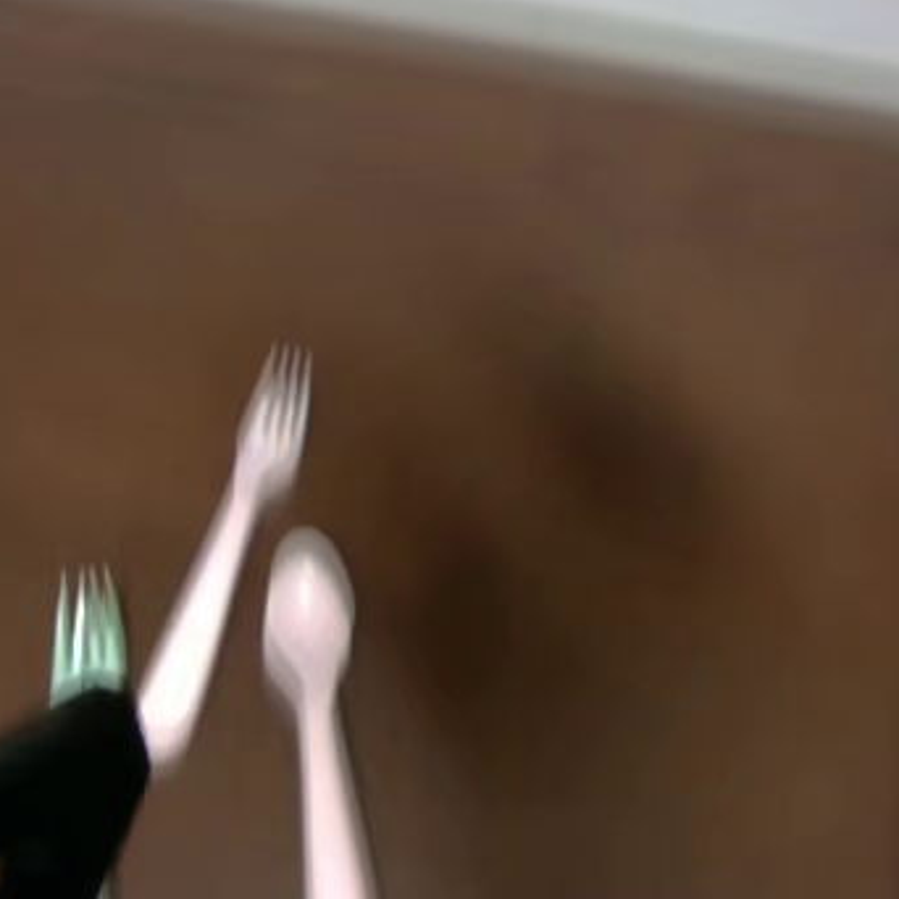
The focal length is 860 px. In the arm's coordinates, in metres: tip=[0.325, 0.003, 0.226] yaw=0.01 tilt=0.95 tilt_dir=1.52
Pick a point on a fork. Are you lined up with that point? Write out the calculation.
Fork: at (274, 421)
Going straight down, the gripper lands at: (469, 833)
Error right in the image ≈ -0.091 m
Error up in the image ≈ 0.162 m
Image right, in the arm's axes = (cos(yaw), sin(yaw)) = (cos(0.01), sin(0.01)) = (1.000, 0.010)
Image up, in the arm's axes = (-sin(yaw), cos(yaw)) = (-0.010, 1.000)
Move = error right * image right + error up * image up = -0.091 * (1.000, 0.010) + 0.162 * (-0.010, 1.000) = (-0.093, 0.161) m
Goal = tip + move = (0.325, 0.003) + (-0.093, 0.161) = (0.232, 0.164) m
Distance to move = sqrt((-0.093)^2 + 0.161^2) = 0.186 m
Lined up (within 0.02 m)? 0.186 >= 0.02, so no
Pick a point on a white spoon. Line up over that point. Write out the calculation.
White spoon: at (308, 595)
Going straight down, the gripper lands at: (469, 833)
Error right in the image ≈ -0.065 m
Error up in the image ≈ 0.083 m
Image right, in the arm's axes = (cos(yaw), sin(yaw)) = (cos(0.01), sin(0.01)) = (1.000, 0.010)
Image up, in the arm's axes = (-sin(yaw), cos(yaw)) = (-0.010, 1.000)
Move = error right * image right + error up * image up = -0.065 * (1.000, 0.010) + 0.083 * (-0.010, 1.000) = (-0.066, 0.082) m
Goal = tip + move = (0.325, 0.003) + (-0.066, 0.082) = (0.259, 0.085) m
Distance to move = sqrt((-0.066)^2 + 0.082^2) = 0.105 m
Lined up before the move (within 0.02 m)? 0.105 >= 0.02, so no
